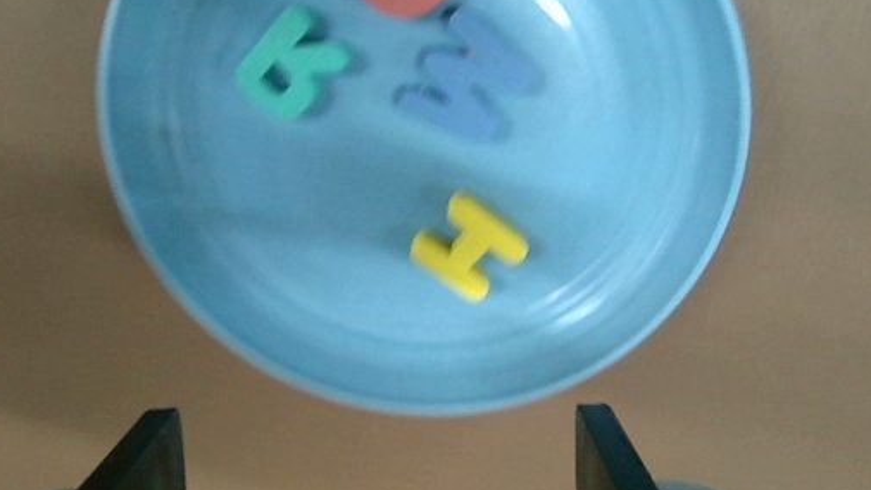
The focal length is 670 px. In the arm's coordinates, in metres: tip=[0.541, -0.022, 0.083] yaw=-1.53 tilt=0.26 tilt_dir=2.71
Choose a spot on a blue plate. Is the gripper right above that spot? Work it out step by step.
Blue plate: at (276, 221)
Spot straight below the gripper: (417, 266)
Gap right in the image ≈ -0.049 m
Gap up in the image ≈ 0.016 m
Image right, in the arm's axes = (cos(yaw), sin(yaw)) = (cos(-1.53), sin(-1.53)) = (0.041, -0.999)
Image up, in the arm's axes = (-sin(yaw), cos(yaw)) = (0.999, 0.041)
Move = gap right * image right + gap up * image up = -0.049 * (0.041, -0.999) + 0.016 * (0.999, 0.041) = (0.014, 0.050) m
Target = tip + move = (0.541, -0.022) + (0.014, 0.050) = (0.555, 0.028) m
Length of the move = sqrt(0.014^2 + 0.050^2) = 0.052 m
Lined up (within 0.02 m)? 0.052 >= 0.02, so no
